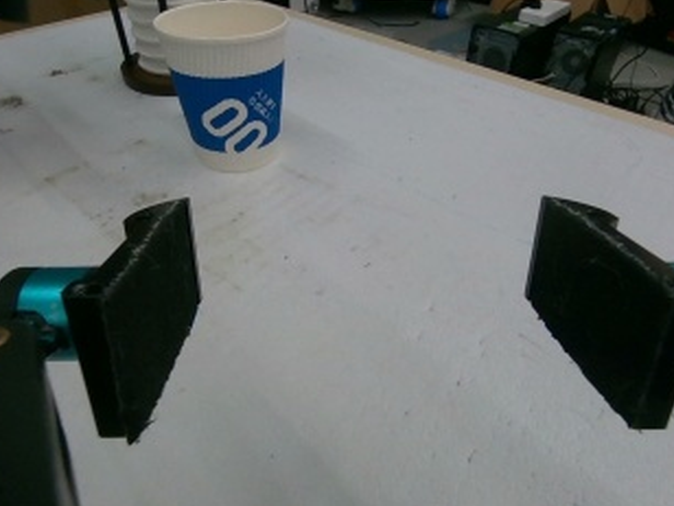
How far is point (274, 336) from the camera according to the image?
8.74 inches

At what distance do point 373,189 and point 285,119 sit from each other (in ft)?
0.39

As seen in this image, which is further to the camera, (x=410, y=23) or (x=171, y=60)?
(x=410, y=23)

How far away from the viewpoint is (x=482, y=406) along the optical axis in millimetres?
198

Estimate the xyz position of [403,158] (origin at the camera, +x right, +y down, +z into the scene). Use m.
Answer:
(0.047, -0.067, 0.341)

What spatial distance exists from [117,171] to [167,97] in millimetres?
120

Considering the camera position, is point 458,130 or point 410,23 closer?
point 458,130

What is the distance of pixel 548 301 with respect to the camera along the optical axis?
10.4 centimetres

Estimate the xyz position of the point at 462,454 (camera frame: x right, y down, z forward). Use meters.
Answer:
(0.048, 0.077, 0.182)

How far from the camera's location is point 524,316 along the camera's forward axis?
23.4 centimetres

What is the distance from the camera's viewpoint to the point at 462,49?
7.805 ft

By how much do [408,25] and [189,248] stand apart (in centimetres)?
290.8

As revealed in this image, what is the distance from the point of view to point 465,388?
0.20 m

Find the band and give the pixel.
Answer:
(224, 84)

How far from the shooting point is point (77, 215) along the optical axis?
0.935ft

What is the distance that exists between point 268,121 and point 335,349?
165 mm

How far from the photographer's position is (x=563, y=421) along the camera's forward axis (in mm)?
194
